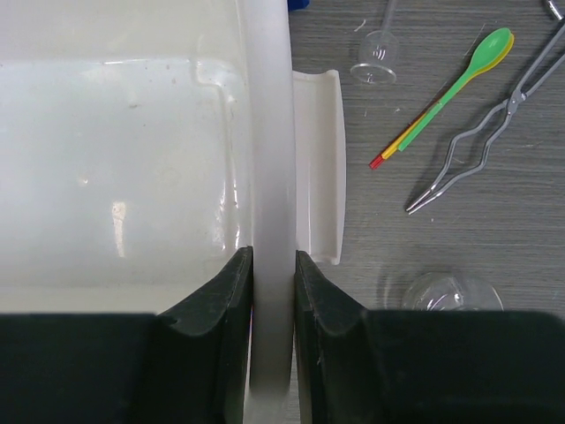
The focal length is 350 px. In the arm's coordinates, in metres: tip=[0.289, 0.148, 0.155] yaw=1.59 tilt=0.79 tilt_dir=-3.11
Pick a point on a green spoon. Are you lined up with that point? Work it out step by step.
Green spoon: pixel (497, 44)
Spot straight below the gripper: (272, 257)
Error right in the picture ≈ 0.172 m
Error up in the picture ≈ 0.141 m
Picture right, in the arm's axes = (cos(yaw), sin(yaw)) = (cos(1.59), sin(1.59)) = (-0.019, 1.000)
Picture up, in the arm's axes = (-sin(yaw), cos(yaw)) = (-1.000, -0.019)
Move = error right × picture right + error up × picture up = 0.172 × (-0.019, 1.000) + 0.141 × (-1.000, -0.019) = (-0.144, 0.169) m
Goal = tip + move = (0.289, 0.148) + (-0.144, 0.169) = (0.145, 0.317) m
Length of the move = √((-0.144)² + 0.169²) = 0.222 m
Lined up (within 0.02 m)? 0.222 ≥ 0.02, so no
